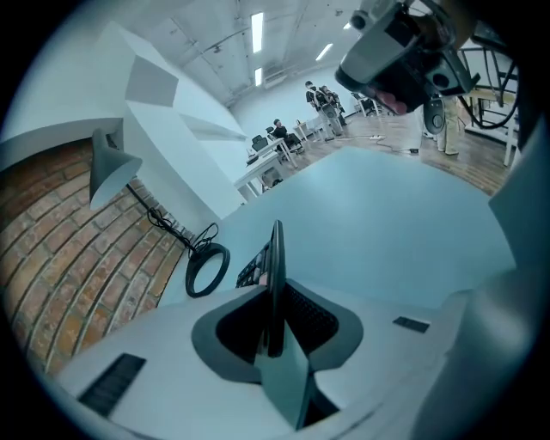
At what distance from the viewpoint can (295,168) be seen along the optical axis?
3.024 meters

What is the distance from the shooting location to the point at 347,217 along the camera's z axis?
0.190 meters

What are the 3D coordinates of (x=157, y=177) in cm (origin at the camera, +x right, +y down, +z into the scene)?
(-50.8, -17.3, 42.9)

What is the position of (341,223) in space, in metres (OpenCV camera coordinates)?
(0.102, 0.010, 0.188)

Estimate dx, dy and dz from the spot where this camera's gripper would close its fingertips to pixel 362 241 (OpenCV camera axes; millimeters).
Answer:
(104, -23, 39)

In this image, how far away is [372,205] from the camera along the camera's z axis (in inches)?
6.95

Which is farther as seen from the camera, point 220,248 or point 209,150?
point 209,150

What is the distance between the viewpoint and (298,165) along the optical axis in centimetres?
301.4

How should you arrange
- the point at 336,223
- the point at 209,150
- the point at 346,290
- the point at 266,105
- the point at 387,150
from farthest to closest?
the point at 266,105 → the point at 387,150 → the point at 209,150 → the point at 336,223 → the point at 346,290

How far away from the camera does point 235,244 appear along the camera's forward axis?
309 millimetres

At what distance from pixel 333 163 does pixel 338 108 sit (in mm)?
5091

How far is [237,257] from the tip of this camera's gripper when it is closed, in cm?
18.2

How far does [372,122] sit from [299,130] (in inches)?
101.58

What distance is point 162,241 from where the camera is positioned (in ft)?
1.398

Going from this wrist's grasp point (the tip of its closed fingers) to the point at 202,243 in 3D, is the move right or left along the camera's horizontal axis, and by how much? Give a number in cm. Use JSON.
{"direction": "left", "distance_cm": 27.3}

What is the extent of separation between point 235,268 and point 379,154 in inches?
17.20

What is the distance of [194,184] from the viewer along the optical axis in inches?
20.09

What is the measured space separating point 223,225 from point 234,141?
3.036m

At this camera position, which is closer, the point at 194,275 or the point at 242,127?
the point at 194,275

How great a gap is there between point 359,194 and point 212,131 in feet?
6.870

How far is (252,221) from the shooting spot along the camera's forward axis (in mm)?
354

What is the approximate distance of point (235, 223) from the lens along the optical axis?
406mm

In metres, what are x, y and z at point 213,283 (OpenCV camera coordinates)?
(-0.122, 0.129, 0.224)

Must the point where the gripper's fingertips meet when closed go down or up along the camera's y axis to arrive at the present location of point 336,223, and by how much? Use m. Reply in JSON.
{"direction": "up", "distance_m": 0.043}

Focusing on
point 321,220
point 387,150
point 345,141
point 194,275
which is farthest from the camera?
point 345,141

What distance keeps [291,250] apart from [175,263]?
1.669 ft

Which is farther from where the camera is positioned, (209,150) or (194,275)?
(209,150)
